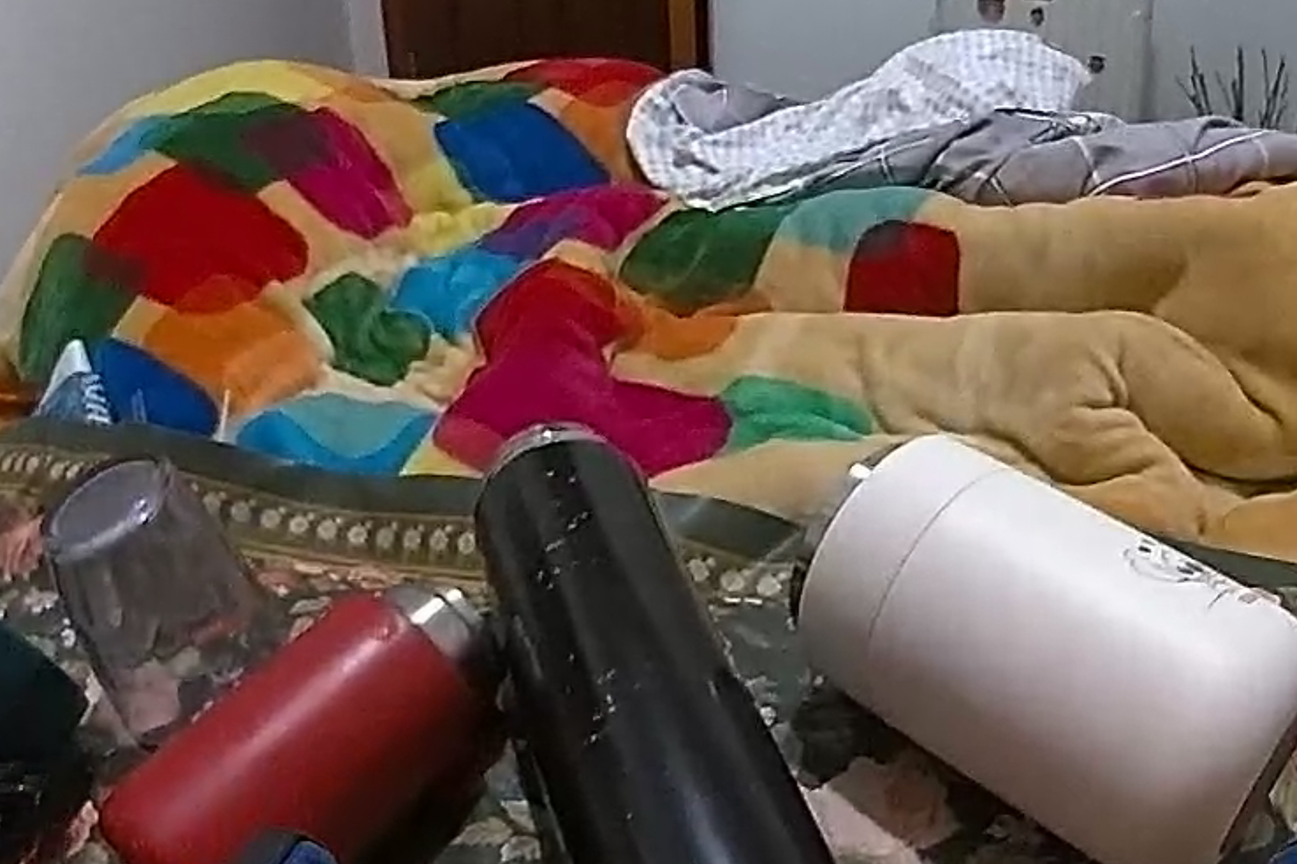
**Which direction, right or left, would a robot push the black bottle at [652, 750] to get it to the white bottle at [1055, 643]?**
Right.

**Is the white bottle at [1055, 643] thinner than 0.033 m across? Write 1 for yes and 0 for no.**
0

